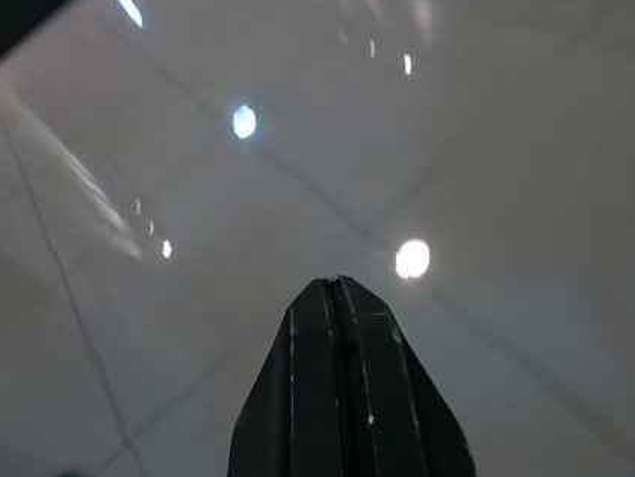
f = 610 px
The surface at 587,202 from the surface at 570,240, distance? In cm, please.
6.9 centimetres
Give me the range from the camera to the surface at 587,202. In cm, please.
93.3 centimetres
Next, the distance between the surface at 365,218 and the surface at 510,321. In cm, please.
32.3 centimetres
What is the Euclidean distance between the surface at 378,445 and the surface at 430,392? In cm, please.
1.1 centimetres
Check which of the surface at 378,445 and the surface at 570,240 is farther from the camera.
The surface at 570,240
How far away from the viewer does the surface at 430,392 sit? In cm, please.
7.8 centimetres
